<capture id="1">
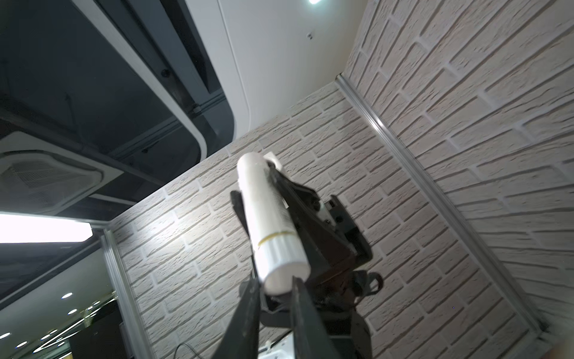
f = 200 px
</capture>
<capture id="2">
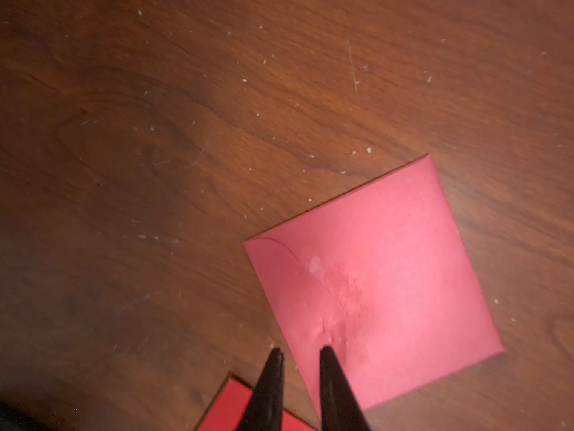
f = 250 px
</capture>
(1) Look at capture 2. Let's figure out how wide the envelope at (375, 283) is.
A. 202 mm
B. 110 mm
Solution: B. 110 mm
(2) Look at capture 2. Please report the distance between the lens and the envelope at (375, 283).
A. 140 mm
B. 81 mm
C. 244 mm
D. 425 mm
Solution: A. 140 mm
